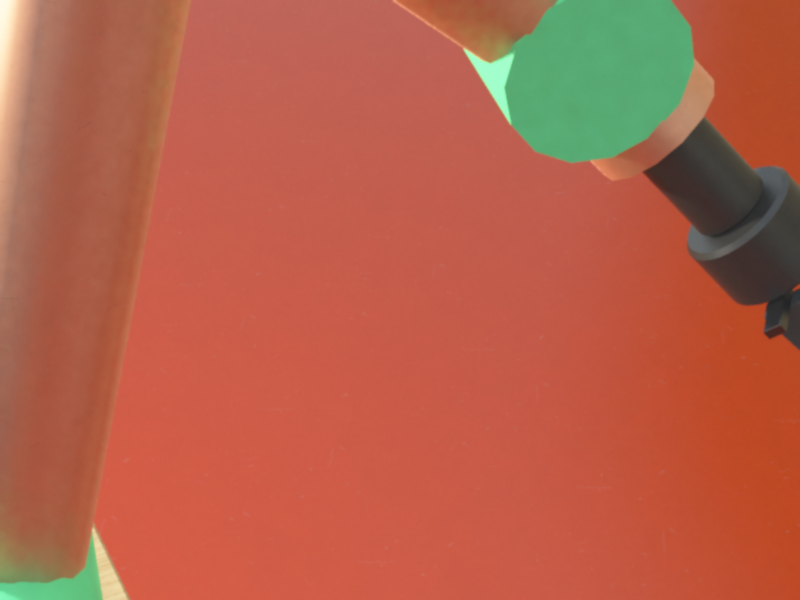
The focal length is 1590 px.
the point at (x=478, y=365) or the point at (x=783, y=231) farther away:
the point at (x=478, y=365)
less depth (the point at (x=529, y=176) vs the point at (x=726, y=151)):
the point at (x=726, y=151)
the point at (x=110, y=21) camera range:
564 millimetres
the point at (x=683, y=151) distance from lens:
761 millimetres
